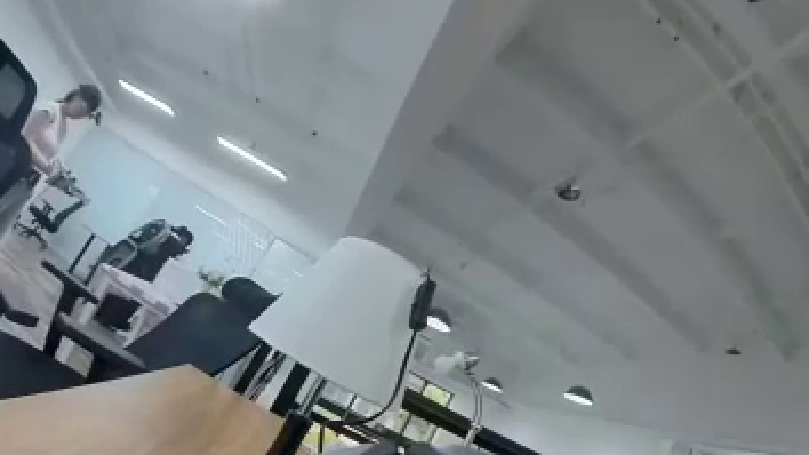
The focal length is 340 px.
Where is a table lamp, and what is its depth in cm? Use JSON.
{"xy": [350, 330], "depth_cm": 36.9}
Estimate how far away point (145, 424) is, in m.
0.407
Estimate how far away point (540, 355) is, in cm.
621.6
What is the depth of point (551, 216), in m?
3.654
